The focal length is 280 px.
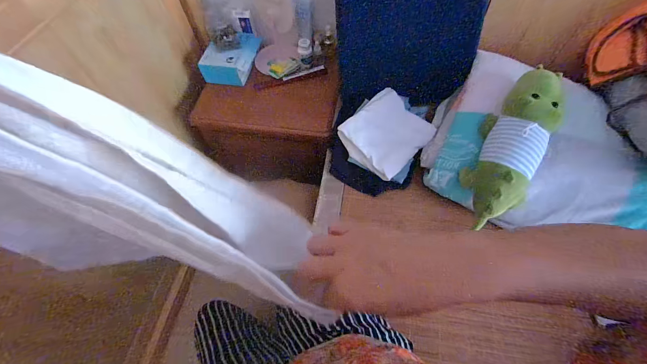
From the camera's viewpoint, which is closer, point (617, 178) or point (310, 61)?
point (617, 178)

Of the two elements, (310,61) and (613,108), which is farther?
(310,61)

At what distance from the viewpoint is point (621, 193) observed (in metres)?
0.621

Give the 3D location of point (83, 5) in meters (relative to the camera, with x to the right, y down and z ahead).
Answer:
(-0.572, -0.422, 0.664)

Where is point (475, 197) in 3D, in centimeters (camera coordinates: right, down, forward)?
(35.4, 3.6, 64.9)

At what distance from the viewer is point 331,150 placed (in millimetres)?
825

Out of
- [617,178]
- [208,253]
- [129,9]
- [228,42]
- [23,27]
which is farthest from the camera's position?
[228,42]

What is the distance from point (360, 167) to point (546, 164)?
0.454 m

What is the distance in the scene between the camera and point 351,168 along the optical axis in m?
0.801

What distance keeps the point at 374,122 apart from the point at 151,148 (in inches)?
26.82

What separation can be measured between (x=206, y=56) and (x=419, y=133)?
0.759m

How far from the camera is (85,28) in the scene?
677mm

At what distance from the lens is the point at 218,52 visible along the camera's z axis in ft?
3.198

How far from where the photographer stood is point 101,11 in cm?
71.4

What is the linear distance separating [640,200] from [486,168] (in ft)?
1.097

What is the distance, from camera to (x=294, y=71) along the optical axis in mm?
1033

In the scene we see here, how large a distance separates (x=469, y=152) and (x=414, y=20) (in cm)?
41.4

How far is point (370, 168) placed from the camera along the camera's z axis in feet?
2.438

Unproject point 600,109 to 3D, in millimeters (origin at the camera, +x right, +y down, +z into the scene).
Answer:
(671, -175, 675)

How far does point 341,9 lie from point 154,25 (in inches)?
23.54

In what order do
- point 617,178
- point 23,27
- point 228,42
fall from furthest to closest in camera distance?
1. point 228,42
2. point 617,178
3. point 23,27

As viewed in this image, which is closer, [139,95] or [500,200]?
[500,200]

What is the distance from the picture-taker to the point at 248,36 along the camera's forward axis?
100.5 centimetres
